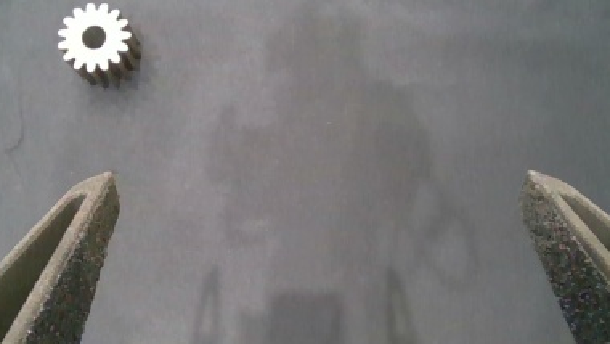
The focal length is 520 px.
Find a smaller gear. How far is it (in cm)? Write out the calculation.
Location: (100, 45)
Edge pixels: (76, 69), (124, 20)
Span in the image = √((124 - 76)² + (69 - 20)²) = 69 px
Physical span ≈ 4.0 cm
Depth = focal length × physical span / span in the image = 520 × 4.0 / 69 = 30.1 cm
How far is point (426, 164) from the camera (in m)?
0.313
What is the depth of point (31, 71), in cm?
32.4
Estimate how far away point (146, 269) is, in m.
0.306
